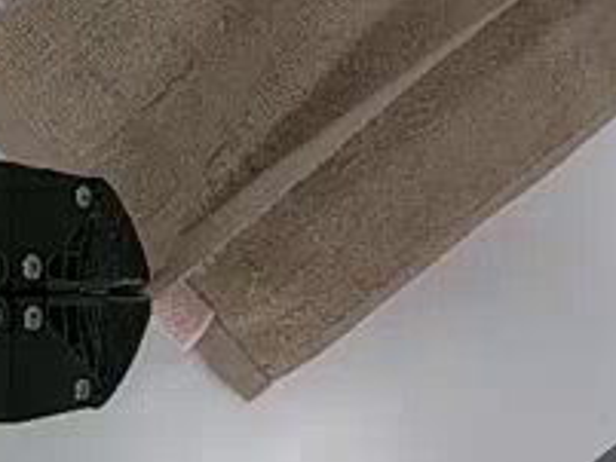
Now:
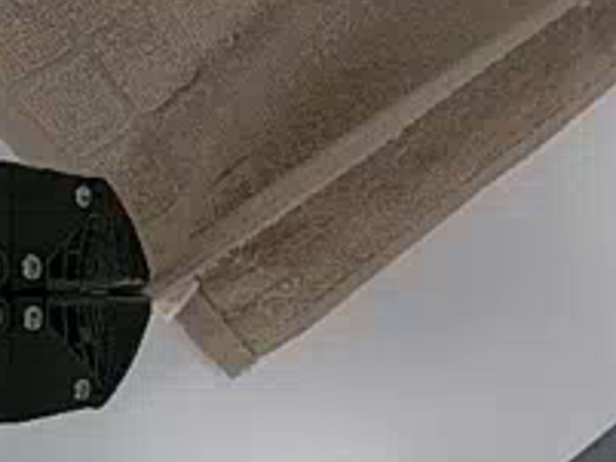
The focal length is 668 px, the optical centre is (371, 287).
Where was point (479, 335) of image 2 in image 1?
[486, 355]
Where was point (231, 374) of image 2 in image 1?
[246, 398]
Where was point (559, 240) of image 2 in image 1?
[567, 264]
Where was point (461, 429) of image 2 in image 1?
[467, 446]
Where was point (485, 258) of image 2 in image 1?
[494, 282]
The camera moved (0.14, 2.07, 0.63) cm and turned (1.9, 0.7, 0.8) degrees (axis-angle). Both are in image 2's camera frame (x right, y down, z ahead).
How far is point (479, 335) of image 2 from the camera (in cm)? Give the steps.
In image 1: (486, 355)
Lens distortion: small
Without the rotation = (486, 355) rotated by (-1.9, -0.7, -0.8) degrees = (479, 376)
Shift in y = 376 - 335 = 41 px
Pixels from centre = 376 - 287 = 89 px
Depth = (focal length * move down - pixels from centre * move ahead) / shift = (668 * 2.07 - 89 * 0.63) / 41 = (1382.76 - 56.07) / 41 = 1326.69 / 41 = 32.4 cm
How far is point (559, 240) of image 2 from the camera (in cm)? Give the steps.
In image 1: (567, 264)
Lens distortion: small
Without the rotation = (567, 264) rotated by (-1.9, -0.7, -0.8) degrees = (558, 284)
Shift in y = 284 - 240 = 44 px
Pixels from centre = 284 - 287 = -3 px
Depth = (focal length * move down - pixels from centre * move ahead) / shift = (668 * 2.07 - (-3) * 0.63) / 44 = (1382.76 - (-1.89)) / 44 = 1384.65 / 44 = 31.5 cm
